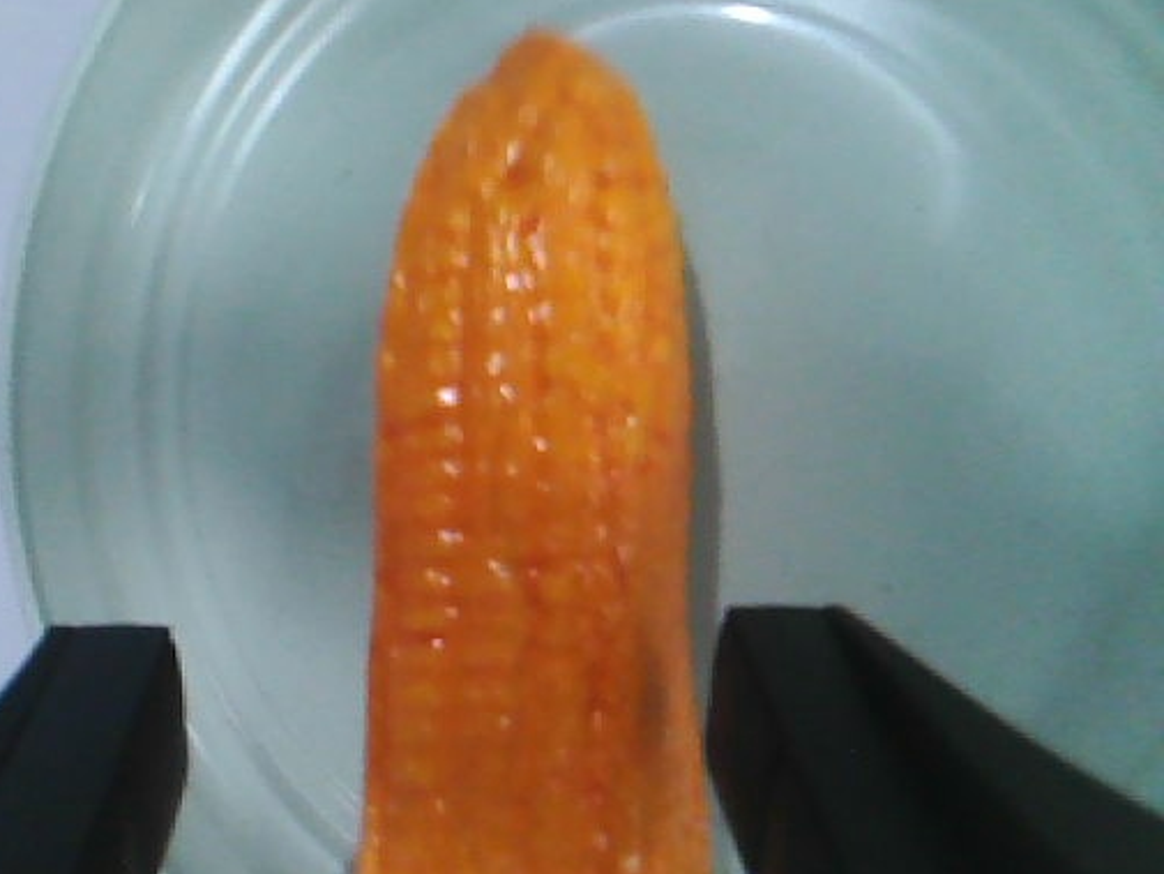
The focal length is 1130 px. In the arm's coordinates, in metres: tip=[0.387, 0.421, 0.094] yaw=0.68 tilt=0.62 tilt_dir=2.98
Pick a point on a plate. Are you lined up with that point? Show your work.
Plate: at (895, 70)
Where the gripper would land, going straight down: (520, 672)
Offset right in the picture ≈ 0.043 m
Offset up in the picture ≈ 0.077 m
Picture right, in the arm's axes = (cos(yaw), sin(yaw)) = (cos(0.68), sin(0.68)) = (0.778, 0.629)
Picture up, in the arm's axes = (-sin(yaw), cos(yaw)) = (-0.629, 0.778)
Move = offset right × picture right + offset up × picture up = 0.043 × (0.778, 0.629) + 0.077 × (-0.629, 0.778) = (-0.015, 0.087) m
Goal = tip + move = (0.387, 0.421) + (-0.015, 0.087) = (0.372, 0.508) m
Length of the move = √((-0.015)² + 0.087²) = 0.088 m
Lined up (within 0.02 m)? 0.088 ≥ 0.02, so no
